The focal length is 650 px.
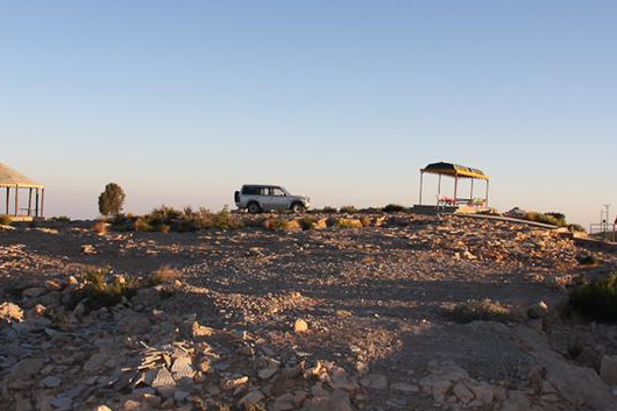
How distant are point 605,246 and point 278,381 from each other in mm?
21061

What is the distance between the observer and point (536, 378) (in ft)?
23.2

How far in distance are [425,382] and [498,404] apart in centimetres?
72

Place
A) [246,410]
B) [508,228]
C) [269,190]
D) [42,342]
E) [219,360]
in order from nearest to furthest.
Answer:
[246,410]
[219,360]
[42,342]
[508,228]
[269,190]

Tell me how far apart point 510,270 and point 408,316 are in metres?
7.34

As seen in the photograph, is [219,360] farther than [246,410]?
Yes

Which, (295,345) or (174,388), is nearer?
(174,388)

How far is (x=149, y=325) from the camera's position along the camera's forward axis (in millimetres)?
9051

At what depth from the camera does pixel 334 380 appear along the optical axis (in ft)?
21.7

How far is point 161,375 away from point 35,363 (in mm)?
1882

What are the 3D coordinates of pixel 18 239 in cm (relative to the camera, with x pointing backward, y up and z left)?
(-2221, -119, 1013)

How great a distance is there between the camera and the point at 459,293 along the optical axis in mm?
12716

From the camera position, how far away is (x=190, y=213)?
2850 cm

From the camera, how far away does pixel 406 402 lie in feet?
21.3

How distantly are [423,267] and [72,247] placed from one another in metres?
11.2

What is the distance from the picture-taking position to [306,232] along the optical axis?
2334 cm

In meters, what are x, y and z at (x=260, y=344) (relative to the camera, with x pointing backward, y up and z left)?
(-7.68, -1.63, 0.57)

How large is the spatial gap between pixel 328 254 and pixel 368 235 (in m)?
4.49

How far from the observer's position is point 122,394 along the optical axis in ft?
21.4

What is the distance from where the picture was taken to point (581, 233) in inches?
1200

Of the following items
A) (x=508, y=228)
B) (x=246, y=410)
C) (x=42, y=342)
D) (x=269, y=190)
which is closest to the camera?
(x=246, y=410)

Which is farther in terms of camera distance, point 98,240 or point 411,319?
point 98,240

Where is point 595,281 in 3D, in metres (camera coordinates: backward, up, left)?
(-12.87, -1.44, -5.46)
